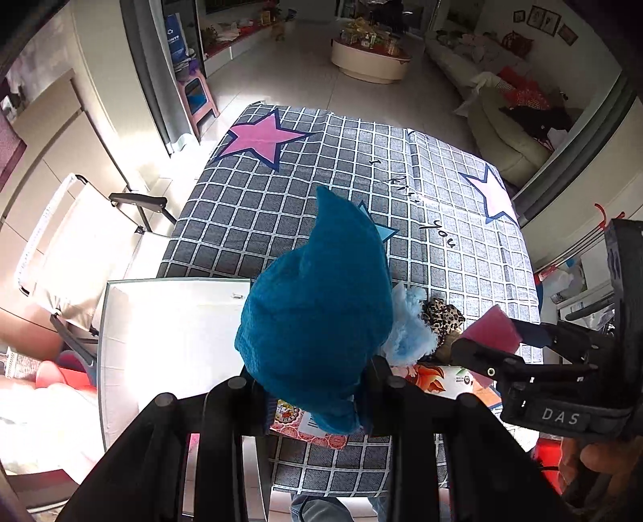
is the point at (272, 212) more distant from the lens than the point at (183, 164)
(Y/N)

N.

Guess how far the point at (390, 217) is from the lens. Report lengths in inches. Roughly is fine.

Approximately 17 inches.

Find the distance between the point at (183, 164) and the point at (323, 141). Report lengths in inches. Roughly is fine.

Approximately 43 inches.

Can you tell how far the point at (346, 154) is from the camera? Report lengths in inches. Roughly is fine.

Approximately 19 inches.

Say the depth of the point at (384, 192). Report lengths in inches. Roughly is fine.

Approximately 18 inches.

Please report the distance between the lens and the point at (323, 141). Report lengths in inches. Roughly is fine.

Approximately 20 inches.

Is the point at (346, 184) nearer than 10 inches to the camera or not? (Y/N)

N.

